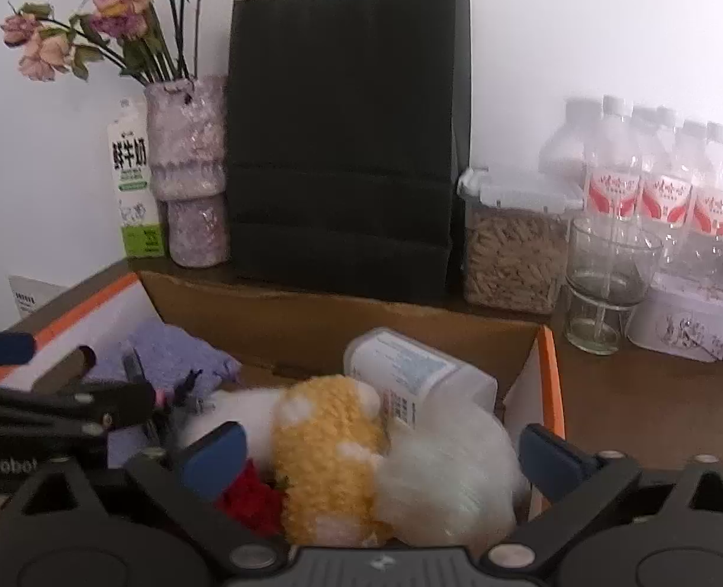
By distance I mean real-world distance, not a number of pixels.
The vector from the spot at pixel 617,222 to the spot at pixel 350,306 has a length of 286 mm.
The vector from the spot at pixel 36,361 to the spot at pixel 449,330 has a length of 287 mm.
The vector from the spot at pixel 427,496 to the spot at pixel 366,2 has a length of 406 mm.
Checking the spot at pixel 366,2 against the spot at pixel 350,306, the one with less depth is the spot at pixel 350,306.
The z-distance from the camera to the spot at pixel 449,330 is 276 mm.
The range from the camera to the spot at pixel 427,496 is 159 mm.
